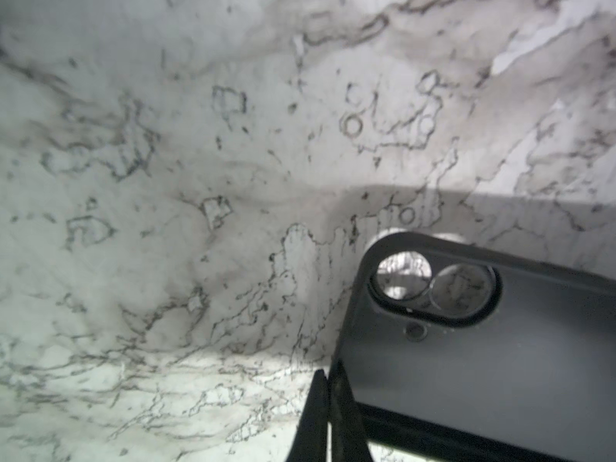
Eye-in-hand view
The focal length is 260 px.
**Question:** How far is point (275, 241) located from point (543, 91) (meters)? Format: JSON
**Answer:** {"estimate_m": 0.086}

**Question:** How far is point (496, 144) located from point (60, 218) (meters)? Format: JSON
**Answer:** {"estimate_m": 0.130}

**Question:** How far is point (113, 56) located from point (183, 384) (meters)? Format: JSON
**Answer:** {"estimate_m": 0.104}

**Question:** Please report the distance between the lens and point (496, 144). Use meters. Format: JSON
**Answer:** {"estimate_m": 0.072}

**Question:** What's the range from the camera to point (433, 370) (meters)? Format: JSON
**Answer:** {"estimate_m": 0.088}

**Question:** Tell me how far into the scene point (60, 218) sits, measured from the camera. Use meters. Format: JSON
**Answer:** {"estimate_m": 0.081}

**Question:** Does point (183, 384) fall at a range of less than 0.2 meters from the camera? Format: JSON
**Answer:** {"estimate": true}

